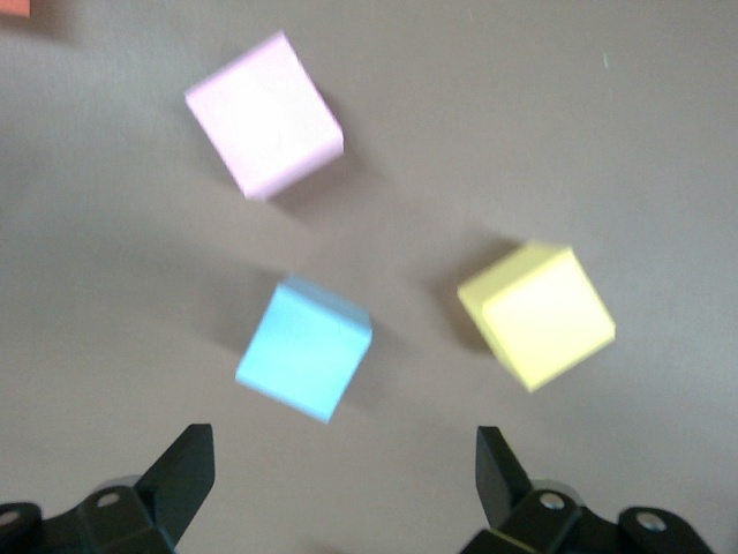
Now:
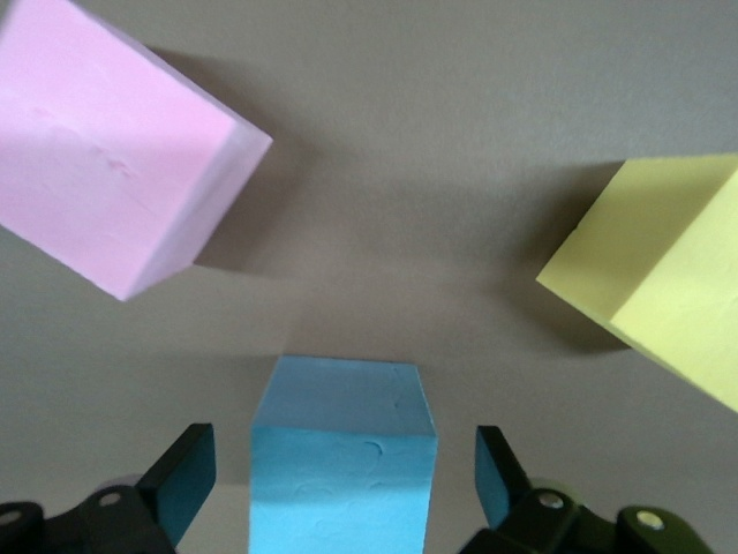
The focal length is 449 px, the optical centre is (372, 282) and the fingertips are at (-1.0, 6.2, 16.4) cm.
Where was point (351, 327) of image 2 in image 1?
[339, 274]
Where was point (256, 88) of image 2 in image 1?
[346, 119]
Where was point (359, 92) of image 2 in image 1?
[399, 145]
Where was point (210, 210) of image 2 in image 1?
[301, 173]
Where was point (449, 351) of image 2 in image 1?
[390, 316]
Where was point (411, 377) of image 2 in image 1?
[365, 316]
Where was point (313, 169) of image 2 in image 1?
[358, 175]
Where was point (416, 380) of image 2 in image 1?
[368, 319]
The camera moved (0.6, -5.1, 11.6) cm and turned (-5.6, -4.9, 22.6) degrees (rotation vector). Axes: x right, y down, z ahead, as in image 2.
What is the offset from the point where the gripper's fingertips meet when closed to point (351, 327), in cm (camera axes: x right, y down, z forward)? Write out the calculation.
In image 1: (339, 274)
Lens distortion: small
Corrected for the turn = (339, 274) rotated by (5.6, 4.9, -22.6) degrees = (367, 237)
Shift in y = 237 - 327 = -90 px
Pixels from centre = 237 - 282 = -45 px
Depth = (focal length · move down - pixels from centre · move ahead) / shift = (449 · (-5.1) - (-45) · 11.6) / (-90) = (-2289.9 - (-522)) / (-90) = -1767.9 / (-90) = 19.6 cm
Right of the camera = (x - centre x) · depth / focal length = (351 - 372) · 19.6 / 449 = -0.9 cm
Down from the camera = (y - centre y) · depth / focal length = (327 - 282) · 19.6 / 449 = 2.0 cm
Offset = (right, down, depth) - fingertips = (-0.9, 2.0, 19.6) - (-1.0, 6.2, 16.4) = (0.1, -4.2, 3.2) cm
Would the fingertips close on that exact spot? no
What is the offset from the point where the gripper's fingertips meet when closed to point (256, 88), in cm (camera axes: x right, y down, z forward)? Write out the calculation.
In image 1: (346, 119)
Lens distortion: small
Corrected for the turn = (346, 119) rotated by (5.6, 4.9, -22.6) degrees = (312, 86)
Shift in x = 312 - 256 = 56 px
Pixels from centre = 312 - 372 = -60 px
Depth = (focal length · move right - pixels from centre · move ahead) / shift = (449 · 0.6 - (-60) · 11.6) / 56 = (269.4 - (-696)) / 56 = 965.4 / 56 = 17.2 cm
Right of the camera = (x - centre x) · depth / focal length = (256 - 372) · 17.2 / 449 = -4.4 cm
Down from the camera = (y - centre y) · depth / focal length = (88 - 282) · 17.2 / 449 = -7.4 cm
Offset = (right, down, depth) - fingertips = (-4.4, -7.4, 17.2) - (-1.0, 6.2, 16.4) = (-3.4, -13.6, 0.8) cm
Would the fingertips close on that exact spot? no
